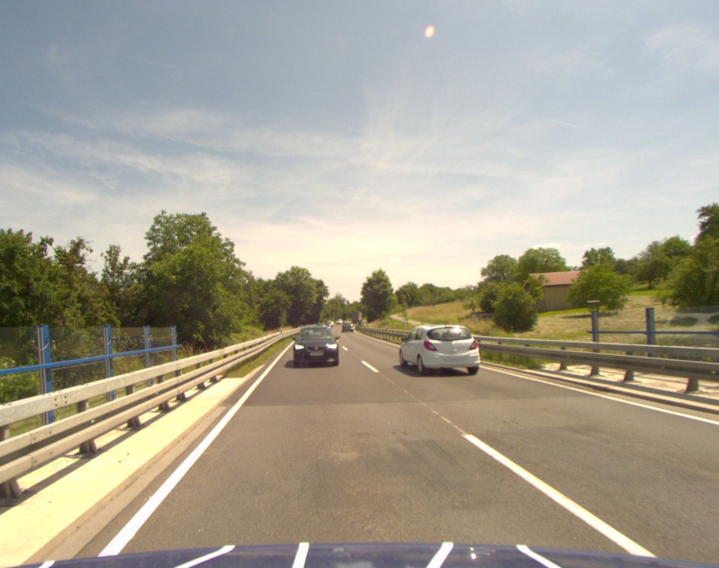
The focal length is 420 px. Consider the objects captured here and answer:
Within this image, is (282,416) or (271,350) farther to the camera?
(271,350)

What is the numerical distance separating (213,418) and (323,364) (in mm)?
9407

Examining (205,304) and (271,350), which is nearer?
(271,350)

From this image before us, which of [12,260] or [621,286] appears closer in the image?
[12,260]

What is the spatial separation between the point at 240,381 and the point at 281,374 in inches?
96.7

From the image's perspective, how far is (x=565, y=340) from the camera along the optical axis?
137 ft

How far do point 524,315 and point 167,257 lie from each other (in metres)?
37.0

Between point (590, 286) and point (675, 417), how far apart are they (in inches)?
2288

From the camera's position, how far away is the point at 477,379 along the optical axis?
409 inches

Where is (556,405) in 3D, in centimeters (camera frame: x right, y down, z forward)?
(408, 259, 939)

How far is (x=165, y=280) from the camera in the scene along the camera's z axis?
33.8 meters

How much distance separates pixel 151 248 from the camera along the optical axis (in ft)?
118

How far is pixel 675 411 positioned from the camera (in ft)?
27.3

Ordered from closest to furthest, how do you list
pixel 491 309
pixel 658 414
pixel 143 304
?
pixel 658 414
pixel 143 304
pixel 491 309

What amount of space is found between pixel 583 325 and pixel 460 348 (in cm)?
4896

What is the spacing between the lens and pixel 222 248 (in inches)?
1484

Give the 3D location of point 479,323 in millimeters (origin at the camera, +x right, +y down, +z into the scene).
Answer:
(14569, 5150, 55681)

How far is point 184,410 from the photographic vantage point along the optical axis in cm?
781

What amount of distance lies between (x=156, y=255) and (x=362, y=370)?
25831 mm

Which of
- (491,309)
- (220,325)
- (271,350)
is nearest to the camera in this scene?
(271,350)

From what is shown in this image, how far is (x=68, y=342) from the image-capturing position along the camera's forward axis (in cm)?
2150

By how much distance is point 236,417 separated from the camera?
7562 mm

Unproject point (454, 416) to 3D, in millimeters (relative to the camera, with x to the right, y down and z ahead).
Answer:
(1751, 2560, 8232)
